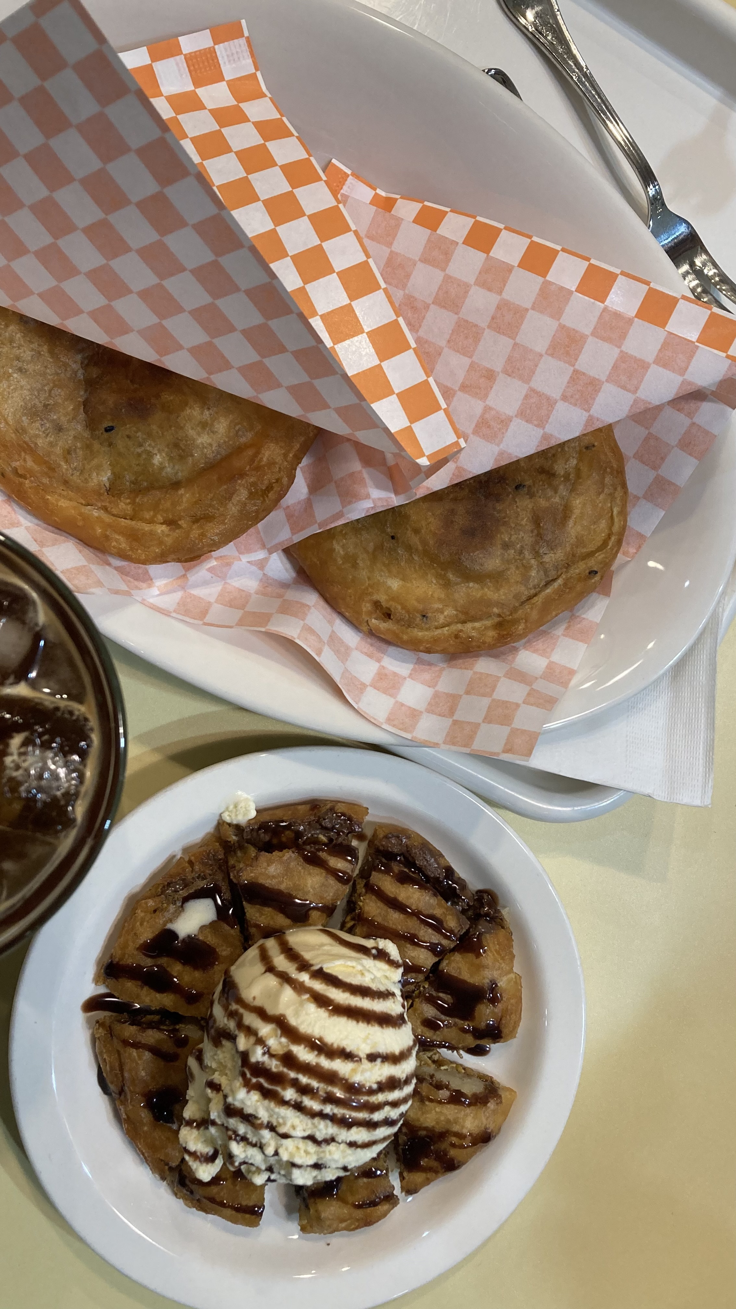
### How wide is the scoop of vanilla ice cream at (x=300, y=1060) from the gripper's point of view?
approximately 6.4 cm

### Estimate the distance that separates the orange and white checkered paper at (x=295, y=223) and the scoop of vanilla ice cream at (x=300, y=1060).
approximately 23.0 cm

